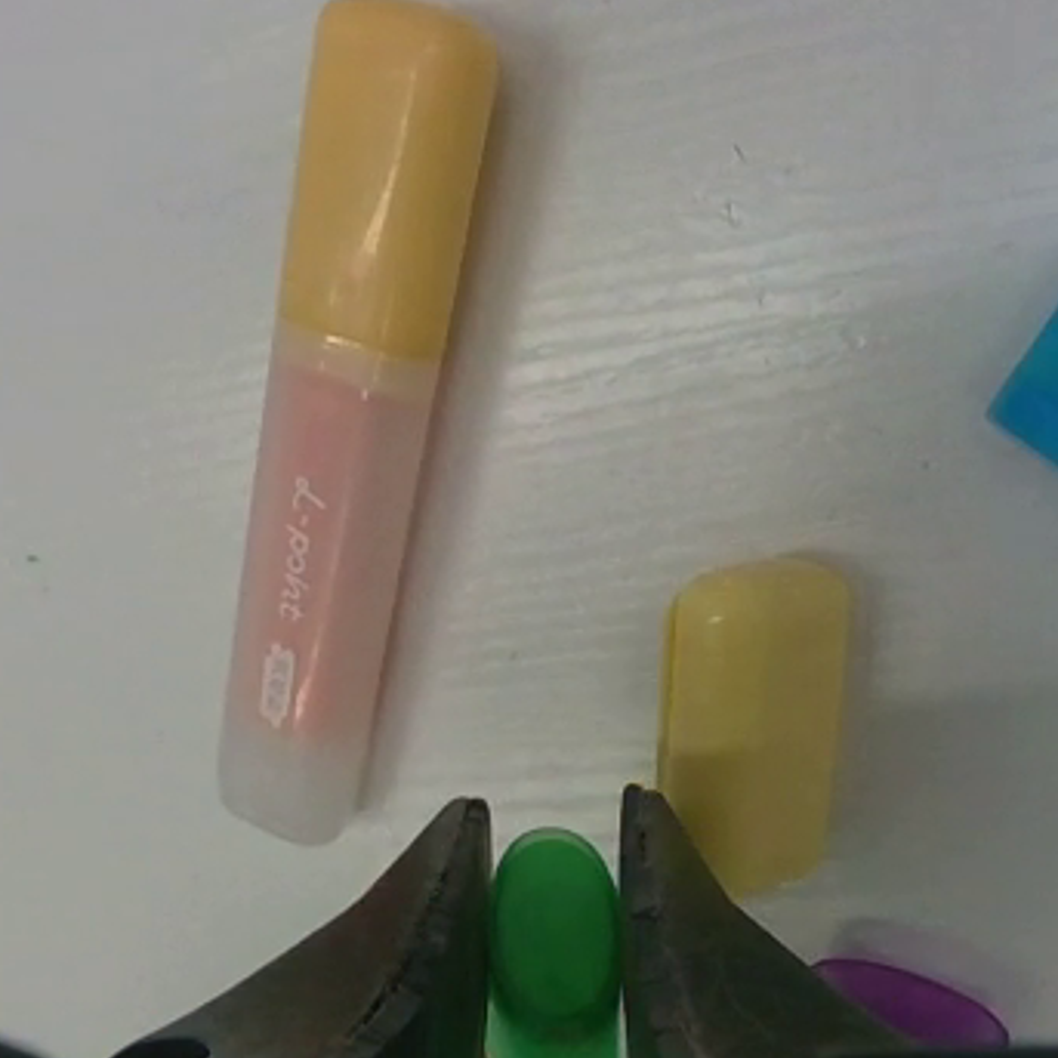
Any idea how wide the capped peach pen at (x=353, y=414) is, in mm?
around 23 millimeters
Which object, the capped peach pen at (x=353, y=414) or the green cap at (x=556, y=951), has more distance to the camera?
the capped peach pen
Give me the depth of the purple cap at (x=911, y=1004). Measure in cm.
around 16.0 centimeters
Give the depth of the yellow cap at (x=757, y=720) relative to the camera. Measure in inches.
around 5.7 inches
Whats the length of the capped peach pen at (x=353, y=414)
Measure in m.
around 0.116 meters
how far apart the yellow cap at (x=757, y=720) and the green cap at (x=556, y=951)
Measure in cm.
around 3.6 centimeters
